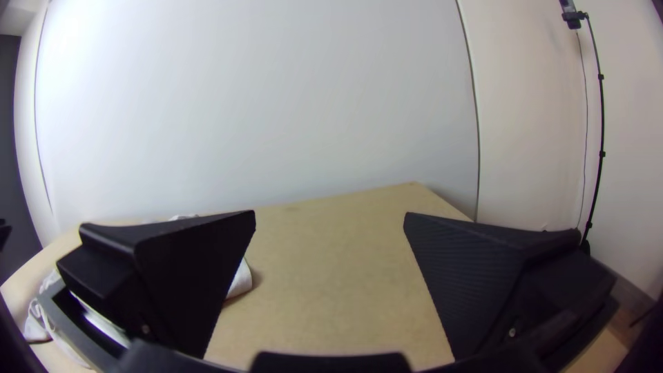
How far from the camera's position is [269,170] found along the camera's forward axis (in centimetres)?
57.4

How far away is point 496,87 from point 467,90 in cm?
10.2

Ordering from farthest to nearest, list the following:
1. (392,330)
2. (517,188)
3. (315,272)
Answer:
1. (517,188)
2. (315,272)
3. (392,330)

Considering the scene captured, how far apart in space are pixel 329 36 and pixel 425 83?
10.80 inches

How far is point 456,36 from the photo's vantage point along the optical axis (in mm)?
545

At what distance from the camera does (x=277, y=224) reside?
1.475 feet

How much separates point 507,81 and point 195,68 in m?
0.864

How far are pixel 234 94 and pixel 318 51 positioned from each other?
0.228m

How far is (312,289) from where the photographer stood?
25.8cm

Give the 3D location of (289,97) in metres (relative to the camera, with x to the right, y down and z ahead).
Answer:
(-0.098, -0.144, 0.544)

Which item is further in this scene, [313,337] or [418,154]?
[418,154]

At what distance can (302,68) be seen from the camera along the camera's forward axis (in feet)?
1.746

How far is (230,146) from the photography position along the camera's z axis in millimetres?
552

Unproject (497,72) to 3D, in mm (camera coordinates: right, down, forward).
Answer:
(489, -249, 536)

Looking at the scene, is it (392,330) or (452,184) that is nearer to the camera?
(392,330)

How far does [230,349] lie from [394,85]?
0.606 meters

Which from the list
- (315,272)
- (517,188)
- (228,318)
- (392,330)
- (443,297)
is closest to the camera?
(443,297)

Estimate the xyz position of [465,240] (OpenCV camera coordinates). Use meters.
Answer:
(0.041, 0.025, 0.061)

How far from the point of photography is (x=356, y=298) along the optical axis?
0.770 feet

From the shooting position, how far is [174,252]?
0.052 m

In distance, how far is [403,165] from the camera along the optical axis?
608mm

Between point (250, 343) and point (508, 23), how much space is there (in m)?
0.876
